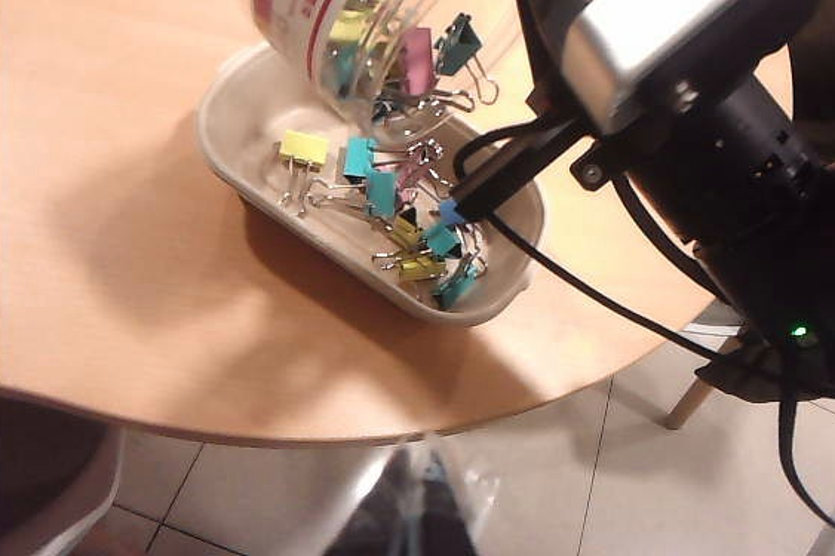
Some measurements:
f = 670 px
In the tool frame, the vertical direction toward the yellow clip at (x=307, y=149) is down.
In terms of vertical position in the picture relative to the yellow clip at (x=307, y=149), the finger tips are further down.
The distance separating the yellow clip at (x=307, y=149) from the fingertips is 0.306 m.
